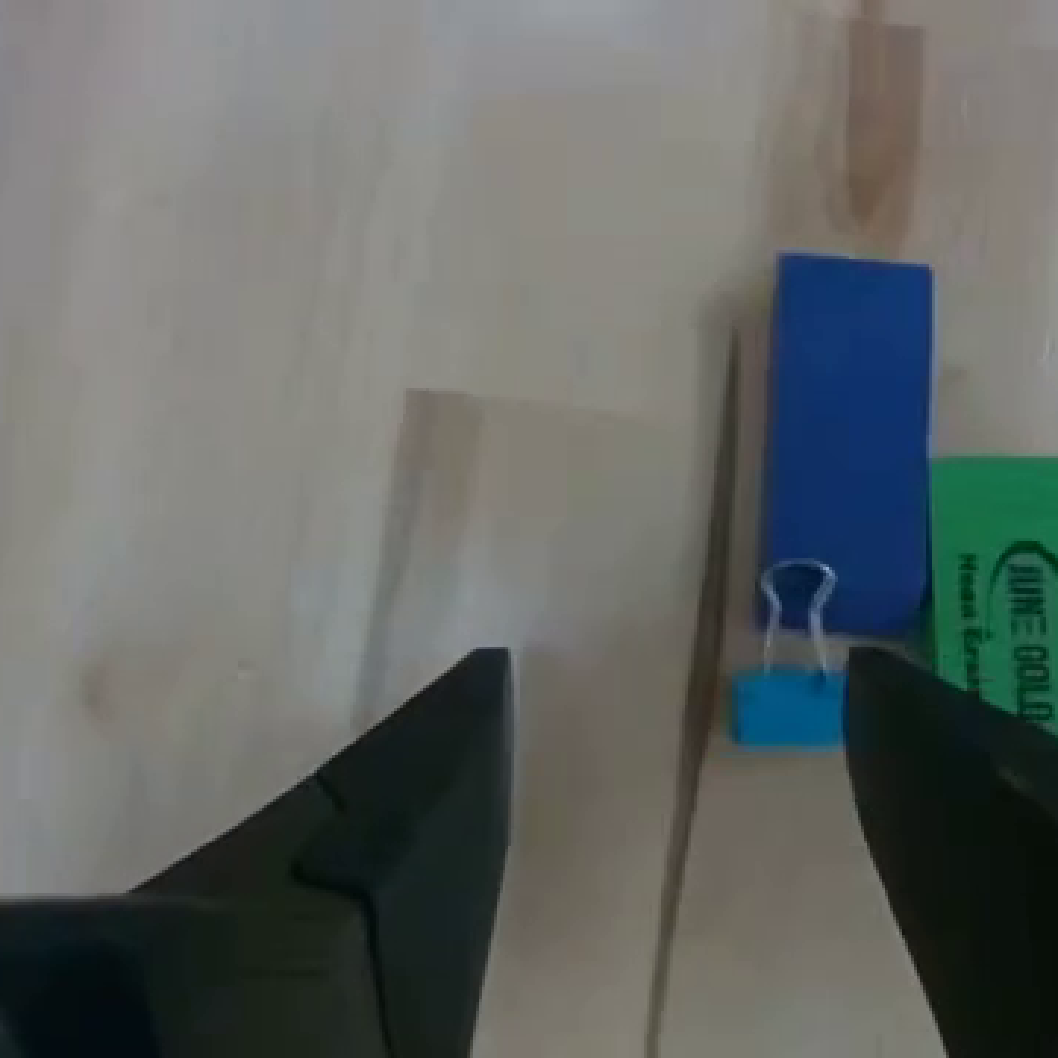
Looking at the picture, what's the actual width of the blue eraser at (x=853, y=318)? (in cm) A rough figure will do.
2
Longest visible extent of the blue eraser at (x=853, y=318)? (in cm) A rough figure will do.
5
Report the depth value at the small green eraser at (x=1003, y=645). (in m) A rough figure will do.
0.12
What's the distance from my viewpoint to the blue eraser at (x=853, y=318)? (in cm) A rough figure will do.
13
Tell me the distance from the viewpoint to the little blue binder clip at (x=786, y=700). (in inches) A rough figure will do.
5
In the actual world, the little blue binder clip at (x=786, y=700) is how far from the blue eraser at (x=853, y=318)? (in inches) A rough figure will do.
2
